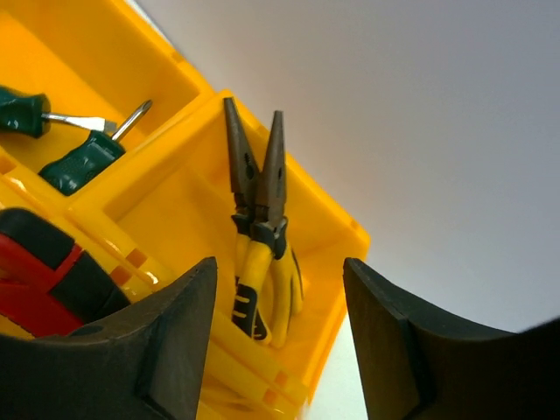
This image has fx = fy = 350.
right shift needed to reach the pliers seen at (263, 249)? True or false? False
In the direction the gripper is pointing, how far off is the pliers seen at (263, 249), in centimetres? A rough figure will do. 4
